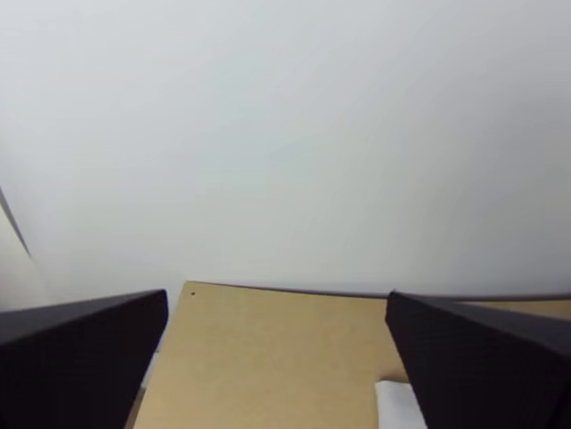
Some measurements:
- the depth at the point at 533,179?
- 46.9 centimeters
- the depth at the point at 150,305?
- 9.5 centimeters
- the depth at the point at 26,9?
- 37.4 centimeters
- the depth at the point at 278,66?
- 41.4 centimeters
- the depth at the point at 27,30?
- 39.4 centimeters
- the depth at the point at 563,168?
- 44.8 centimeters
